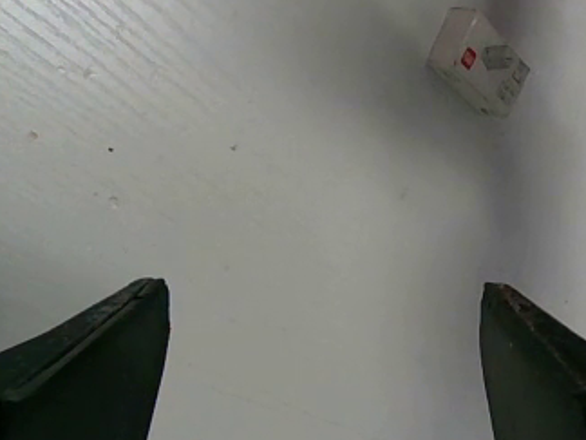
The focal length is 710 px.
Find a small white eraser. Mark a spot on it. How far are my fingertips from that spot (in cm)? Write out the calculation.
Where the fingertips would meet: at (320, 297), depth: about 14.9 cm
Small white eraser: at (487, 73), depth: about 33.3 cm
Forward = object depth - fingertip depth = 33.3 - 14.9 = 18.4 cm
Right of the fingertips: about 7.2 cm
Down from the fingertips: about -8.4 cm
Total distance = sqrt(forward^2 + right^2 + down^2) = sqrt(18.4^2 + 7.2^2 + (-8.4)^2) = 21.5 cm
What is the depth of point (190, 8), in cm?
24.0
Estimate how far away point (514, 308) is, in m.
0.124
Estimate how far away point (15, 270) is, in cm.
22.1
